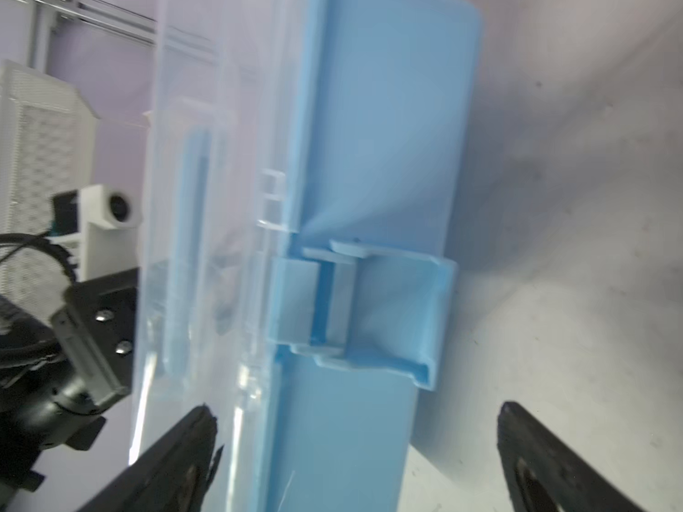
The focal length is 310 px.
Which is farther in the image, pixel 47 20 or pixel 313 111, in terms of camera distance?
pixel 47 20

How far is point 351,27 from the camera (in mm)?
93

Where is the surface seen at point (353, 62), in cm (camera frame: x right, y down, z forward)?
(0.4, -5.8, 9.5)

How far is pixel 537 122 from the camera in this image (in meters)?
0.142

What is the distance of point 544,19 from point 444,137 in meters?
0.098

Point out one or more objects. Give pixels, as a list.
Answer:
- latch (374, 309)

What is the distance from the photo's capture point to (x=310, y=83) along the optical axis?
0.093m

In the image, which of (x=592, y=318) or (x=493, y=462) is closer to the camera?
(x=592, y=318)

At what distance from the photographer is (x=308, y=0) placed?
0.088 m

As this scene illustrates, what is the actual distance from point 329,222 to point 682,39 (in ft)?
0.438

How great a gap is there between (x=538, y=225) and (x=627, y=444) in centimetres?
8.3

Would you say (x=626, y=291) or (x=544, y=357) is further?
(x=544, y=357)

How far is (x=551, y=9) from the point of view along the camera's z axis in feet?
0.451

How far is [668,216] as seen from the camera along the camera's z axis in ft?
0.327

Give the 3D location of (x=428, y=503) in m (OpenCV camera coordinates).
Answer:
(0.055, 0.143, 0.193)

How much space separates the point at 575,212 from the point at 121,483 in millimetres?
169

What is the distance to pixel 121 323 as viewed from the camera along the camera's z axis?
19.4cm

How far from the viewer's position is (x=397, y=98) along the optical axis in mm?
100
